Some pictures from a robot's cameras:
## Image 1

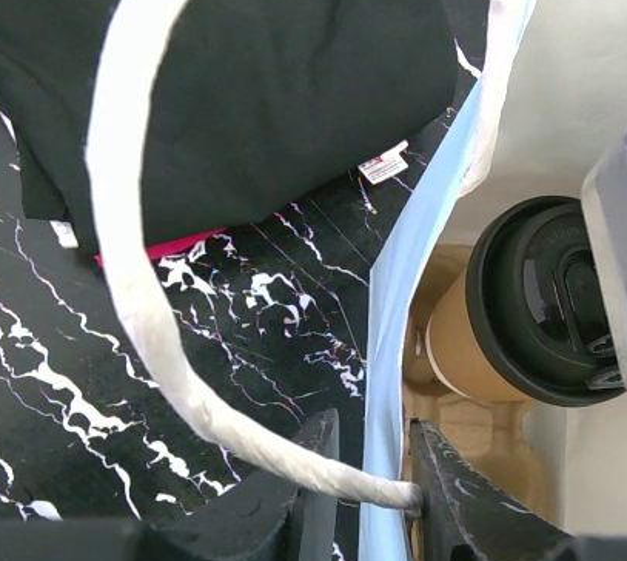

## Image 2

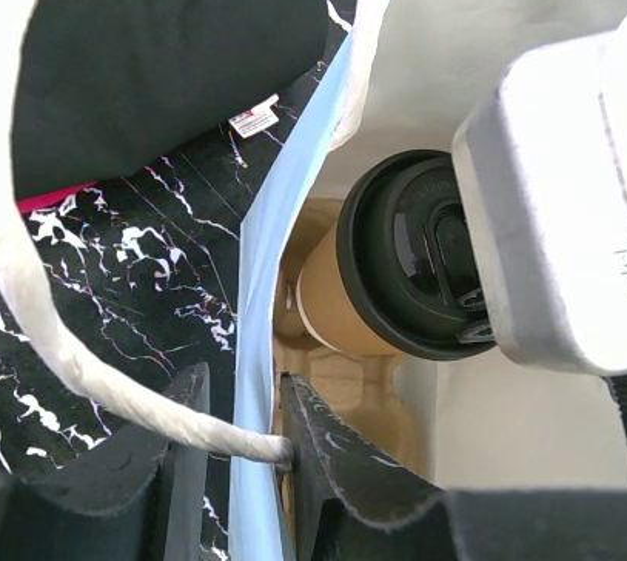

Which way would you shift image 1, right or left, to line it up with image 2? Left.
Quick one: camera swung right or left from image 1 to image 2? Right.
